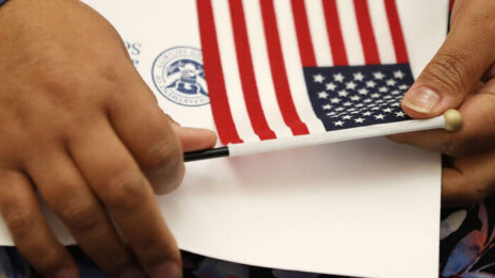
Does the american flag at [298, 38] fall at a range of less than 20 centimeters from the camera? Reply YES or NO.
NO
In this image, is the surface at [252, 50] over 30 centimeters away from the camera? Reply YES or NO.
YES
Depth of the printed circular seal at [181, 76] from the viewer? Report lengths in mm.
Approximately 384 millimeters.
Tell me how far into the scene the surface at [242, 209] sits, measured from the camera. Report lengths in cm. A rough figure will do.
The surface at [242, 209] sits about 35 centimeters away.
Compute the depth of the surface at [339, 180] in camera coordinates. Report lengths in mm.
It's about 359 millimeters away.
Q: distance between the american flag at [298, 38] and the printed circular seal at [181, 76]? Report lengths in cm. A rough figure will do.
Straight line: 6 centimeters.
